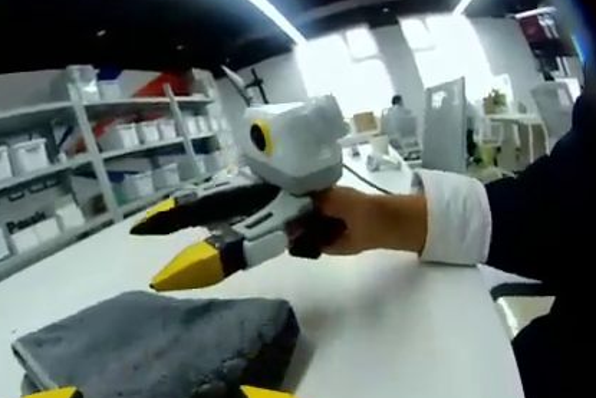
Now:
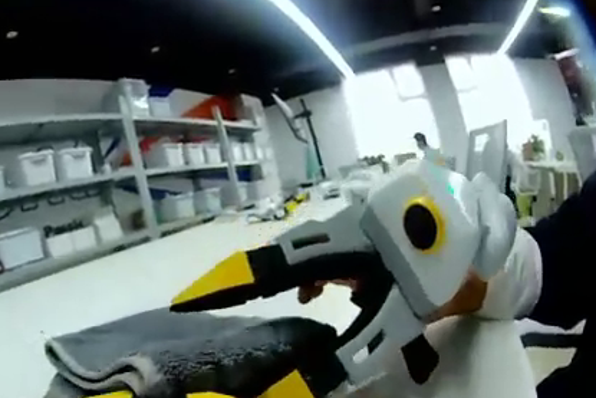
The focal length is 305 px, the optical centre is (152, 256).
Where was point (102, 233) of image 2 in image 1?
[65, 222]
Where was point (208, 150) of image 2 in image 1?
[163, 127]
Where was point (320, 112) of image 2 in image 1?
[273, 80]
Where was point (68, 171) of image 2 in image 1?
[24, 165]
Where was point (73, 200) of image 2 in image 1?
[33, 193]
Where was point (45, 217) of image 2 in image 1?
[6, 214]
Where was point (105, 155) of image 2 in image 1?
[60, 144]
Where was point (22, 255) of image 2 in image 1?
out of view
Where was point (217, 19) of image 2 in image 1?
out of view
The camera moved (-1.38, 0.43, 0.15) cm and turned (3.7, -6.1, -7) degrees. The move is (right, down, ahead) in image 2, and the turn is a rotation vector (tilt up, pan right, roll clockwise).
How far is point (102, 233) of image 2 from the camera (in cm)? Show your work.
Match in image 1: (65, 222)
Lens distortion: small
With the camera's turn undone = (65, 222) rotated by (-3.7, 6.1, 7) degrees = (103, 234)
Parallax in x = 103 - 102 = 1 px, too small to triangulate
Depth by eye ≈ 303.3 cm
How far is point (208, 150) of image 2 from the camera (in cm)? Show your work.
Match in image 1: (163, 127)
Lens distortion: too large to triangulate
Depth by eye ≈ 403.2 cm
